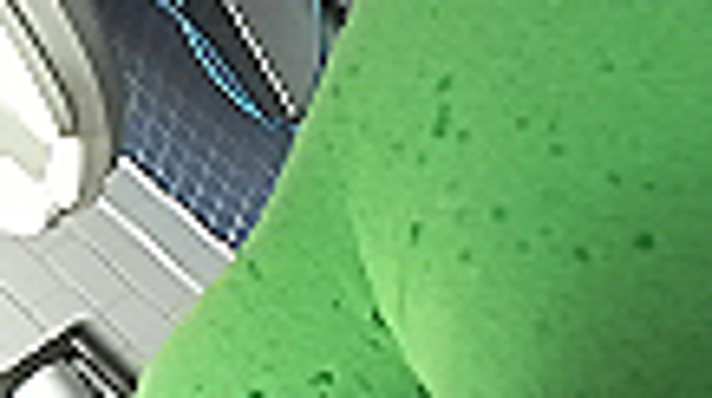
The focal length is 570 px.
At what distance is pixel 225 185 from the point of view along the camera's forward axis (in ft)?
3.607

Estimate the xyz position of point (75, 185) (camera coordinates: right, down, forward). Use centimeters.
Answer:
(-30.0, -1.5, 62.4)

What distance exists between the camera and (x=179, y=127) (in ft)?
3.662

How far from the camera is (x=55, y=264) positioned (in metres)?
1.108

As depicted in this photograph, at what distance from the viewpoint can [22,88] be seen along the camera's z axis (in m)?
0.729

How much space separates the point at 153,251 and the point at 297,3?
0.786 metres

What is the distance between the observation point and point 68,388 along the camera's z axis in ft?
3.106

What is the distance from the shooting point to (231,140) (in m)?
1.047

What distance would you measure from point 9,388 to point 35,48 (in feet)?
2.119

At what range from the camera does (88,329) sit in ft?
3.346

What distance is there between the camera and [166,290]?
1.109 metres

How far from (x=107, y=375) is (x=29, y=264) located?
10.82 inches

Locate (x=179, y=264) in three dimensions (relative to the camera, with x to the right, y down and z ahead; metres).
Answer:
(-0.339, 0.125, 1.126)

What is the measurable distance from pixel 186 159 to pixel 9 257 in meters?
0.363

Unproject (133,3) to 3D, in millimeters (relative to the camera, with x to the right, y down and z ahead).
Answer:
(-394, -349, 1014)

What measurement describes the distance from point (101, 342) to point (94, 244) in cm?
20.6

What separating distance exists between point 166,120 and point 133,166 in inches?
6.79

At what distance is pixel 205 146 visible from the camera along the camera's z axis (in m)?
1.088
